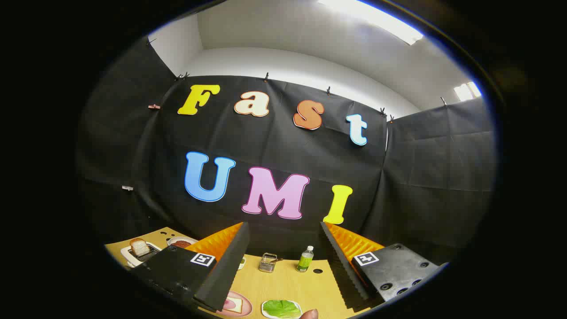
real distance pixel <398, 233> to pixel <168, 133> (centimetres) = 175.0
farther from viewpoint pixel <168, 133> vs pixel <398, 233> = pixel <168, 133>
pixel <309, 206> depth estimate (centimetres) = 79.6
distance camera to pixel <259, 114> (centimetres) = 86.7
